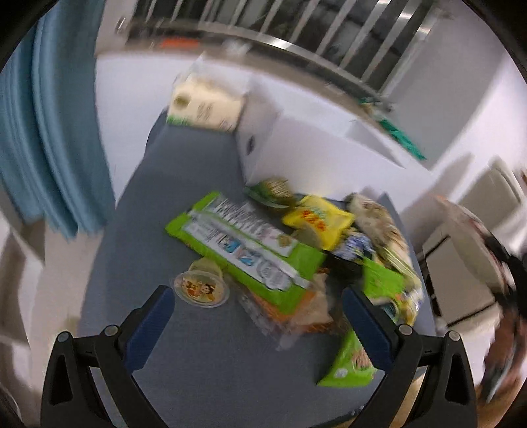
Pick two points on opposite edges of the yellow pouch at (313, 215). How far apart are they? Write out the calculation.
Physical span: about 6.8 cm
Edge pixels: (298, 205), (341, 233)
Apparent span = sqrt((341 - 298)^2 + (233 - 205)^2) = 51 px
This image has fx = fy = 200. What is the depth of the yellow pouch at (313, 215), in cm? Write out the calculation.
Distance from the camera = focal length * physical span / apparent span = 200 * 6.8 / 51 = 26.7 cm
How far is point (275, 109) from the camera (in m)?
0.204
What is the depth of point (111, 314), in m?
0.132
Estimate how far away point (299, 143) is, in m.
0.230
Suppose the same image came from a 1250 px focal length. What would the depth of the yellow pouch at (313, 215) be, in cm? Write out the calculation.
Distance from the camera = focal length * physical span / apparent span = 1250 * 6.8 / 51 = 166.7 cm
